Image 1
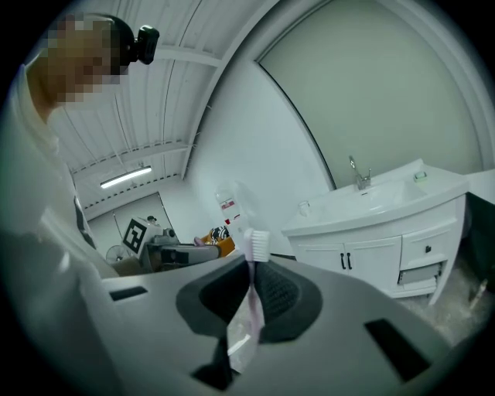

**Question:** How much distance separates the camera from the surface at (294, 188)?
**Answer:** Roughly 111.5 centimetres.

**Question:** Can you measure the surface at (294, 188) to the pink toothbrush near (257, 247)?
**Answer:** Roughly 112.1 centimetres.

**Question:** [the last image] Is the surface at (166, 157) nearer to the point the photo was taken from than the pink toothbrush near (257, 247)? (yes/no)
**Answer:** No.

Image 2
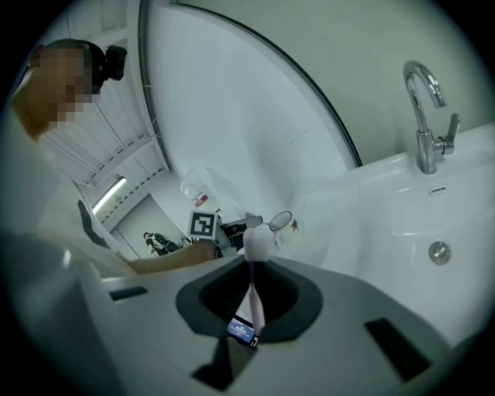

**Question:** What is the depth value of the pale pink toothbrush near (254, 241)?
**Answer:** Roughly 9.4 centimetres.

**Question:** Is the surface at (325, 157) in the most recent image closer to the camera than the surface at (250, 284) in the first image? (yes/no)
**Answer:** No.

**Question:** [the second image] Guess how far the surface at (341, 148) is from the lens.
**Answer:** Roughly 33.8 centimetres.

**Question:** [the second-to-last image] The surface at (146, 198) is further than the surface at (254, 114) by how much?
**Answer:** Roughly 210.1 centimetres.

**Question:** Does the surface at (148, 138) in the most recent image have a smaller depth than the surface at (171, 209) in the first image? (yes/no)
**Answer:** Yes.

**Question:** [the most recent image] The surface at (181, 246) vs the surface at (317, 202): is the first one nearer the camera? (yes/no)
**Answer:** No.

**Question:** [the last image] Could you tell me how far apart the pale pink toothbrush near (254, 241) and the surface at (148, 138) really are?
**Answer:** Roughly 280.0 centimetres.

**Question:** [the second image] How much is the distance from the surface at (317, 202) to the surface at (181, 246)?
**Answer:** Roughly 427.3 centimetres.

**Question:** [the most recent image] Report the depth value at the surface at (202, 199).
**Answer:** Roughly 122.2 centimetres.

